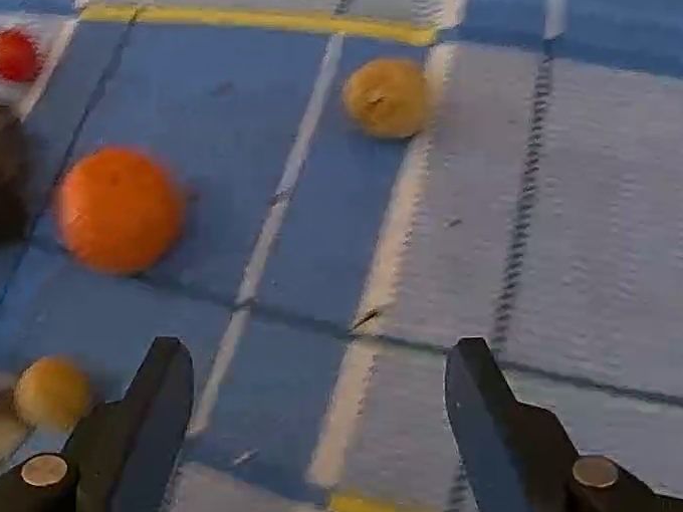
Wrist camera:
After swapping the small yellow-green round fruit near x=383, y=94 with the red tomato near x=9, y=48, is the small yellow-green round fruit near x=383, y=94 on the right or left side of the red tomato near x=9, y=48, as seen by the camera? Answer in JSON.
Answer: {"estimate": "left"}
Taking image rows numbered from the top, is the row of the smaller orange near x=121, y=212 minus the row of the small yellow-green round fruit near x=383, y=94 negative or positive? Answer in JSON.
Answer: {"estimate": "positive"}
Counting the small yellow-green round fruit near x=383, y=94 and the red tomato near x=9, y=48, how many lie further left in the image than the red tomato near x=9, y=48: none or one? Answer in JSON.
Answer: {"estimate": "none"}
